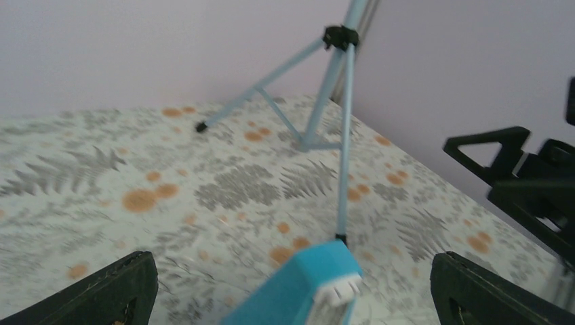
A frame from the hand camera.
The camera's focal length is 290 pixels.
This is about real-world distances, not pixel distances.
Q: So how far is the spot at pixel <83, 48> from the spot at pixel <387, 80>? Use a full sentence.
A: distance from the spot at pixel <83, 48> to the spot at pixel <387, 80> is roughly 28.3 inches
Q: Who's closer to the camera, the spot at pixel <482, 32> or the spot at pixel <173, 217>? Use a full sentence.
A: Between the spot at pixel <173, 217> and the spot at pixel <482, 32>, the nearer to the camera turns out to be the spot at pixel <173, 217>.
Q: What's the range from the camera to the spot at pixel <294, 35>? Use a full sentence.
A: By my estimate, the spot at pixel <294, 35> is 29.3 inches from the camera.
